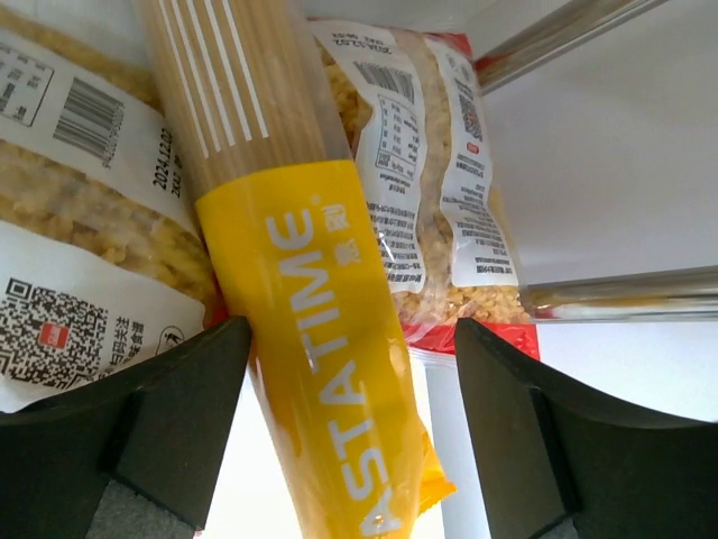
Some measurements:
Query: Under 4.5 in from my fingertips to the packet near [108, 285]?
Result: Yes.
